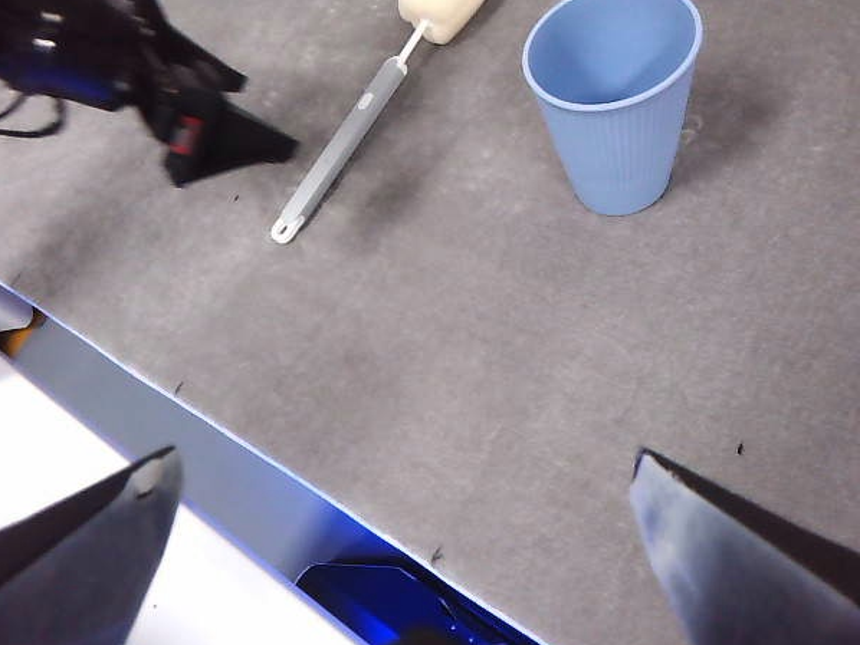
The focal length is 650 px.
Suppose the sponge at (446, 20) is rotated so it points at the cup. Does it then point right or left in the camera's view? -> right
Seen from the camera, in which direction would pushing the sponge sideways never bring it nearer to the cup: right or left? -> left
